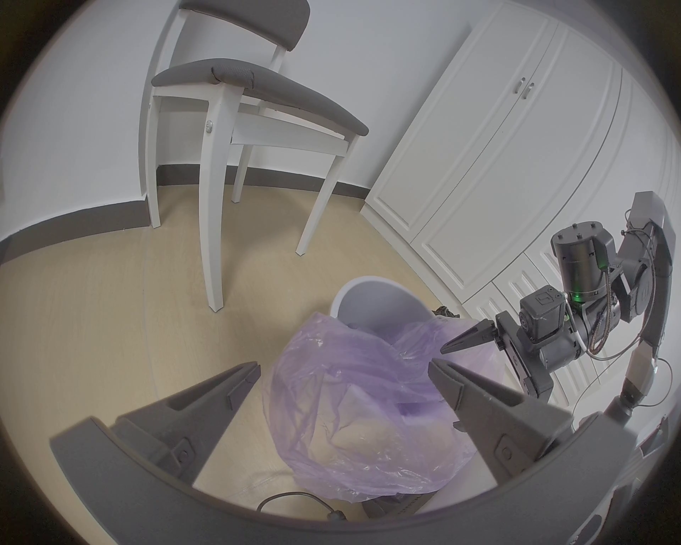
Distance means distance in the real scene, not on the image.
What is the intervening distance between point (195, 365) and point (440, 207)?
1026 mm

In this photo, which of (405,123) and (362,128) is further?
(405,123)

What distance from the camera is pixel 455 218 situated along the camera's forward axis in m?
0.73

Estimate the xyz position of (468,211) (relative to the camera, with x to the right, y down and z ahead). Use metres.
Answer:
(0.564, -0.272, 0.679)

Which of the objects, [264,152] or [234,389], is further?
[264,152]

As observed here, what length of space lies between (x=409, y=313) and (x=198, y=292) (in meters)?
0.48

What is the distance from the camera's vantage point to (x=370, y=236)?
3.224ft

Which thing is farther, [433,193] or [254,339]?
[433,193]

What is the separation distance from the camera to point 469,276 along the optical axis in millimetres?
726

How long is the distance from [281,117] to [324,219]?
0.52m

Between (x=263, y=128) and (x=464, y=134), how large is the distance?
889 mm

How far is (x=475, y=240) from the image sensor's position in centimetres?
68.1

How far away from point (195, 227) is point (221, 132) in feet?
1.59

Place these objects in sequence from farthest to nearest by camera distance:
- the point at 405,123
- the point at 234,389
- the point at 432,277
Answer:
the point at 405,123 > the point at 432,277 > the point at 234,389

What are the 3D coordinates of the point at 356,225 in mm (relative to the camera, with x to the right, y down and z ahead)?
(95, -270, 1007)

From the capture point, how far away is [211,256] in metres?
0.26

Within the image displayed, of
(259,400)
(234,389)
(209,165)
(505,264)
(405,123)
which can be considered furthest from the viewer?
(405,123)

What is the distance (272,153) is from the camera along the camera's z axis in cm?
75.0

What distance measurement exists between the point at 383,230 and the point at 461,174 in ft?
1.67

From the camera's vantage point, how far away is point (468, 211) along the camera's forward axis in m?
0.68

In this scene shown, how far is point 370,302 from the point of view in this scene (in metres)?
0.34

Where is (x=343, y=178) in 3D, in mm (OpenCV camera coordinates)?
(28, -622, 1120)

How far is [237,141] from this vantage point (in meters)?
0.17
